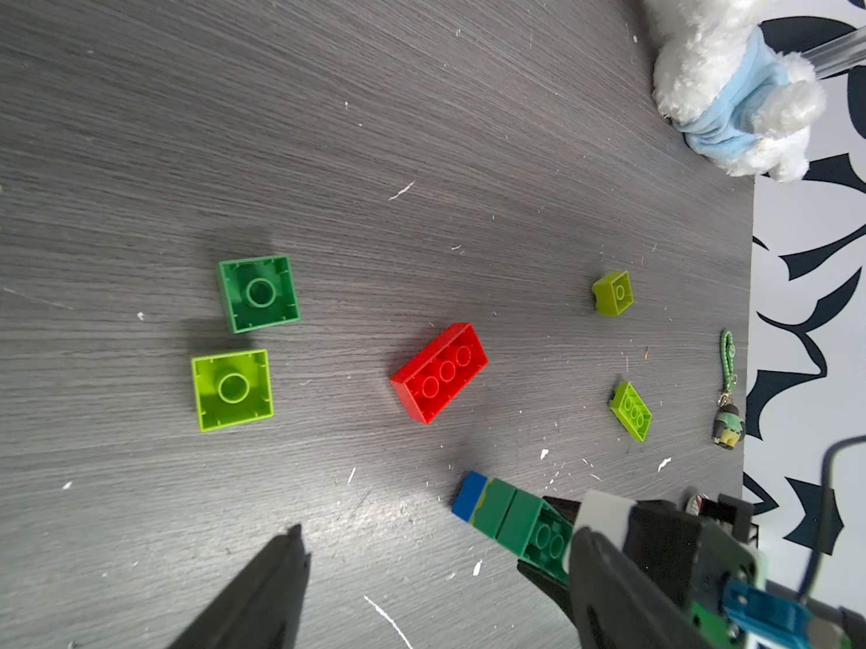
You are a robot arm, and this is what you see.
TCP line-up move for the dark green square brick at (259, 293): left by 84 mm, up by 19 mm
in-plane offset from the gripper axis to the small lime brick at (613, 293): right by 172 mm, down by 44 mm
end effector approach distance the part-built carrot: 102 mm
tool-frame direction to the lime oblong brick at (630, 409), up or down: down
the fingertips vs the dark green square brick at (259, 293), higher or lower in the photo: lower
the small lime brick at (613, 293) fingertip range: 334 mm
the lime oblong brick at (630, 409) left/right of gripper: right
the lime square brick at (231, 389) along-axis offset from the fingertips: 93 mm
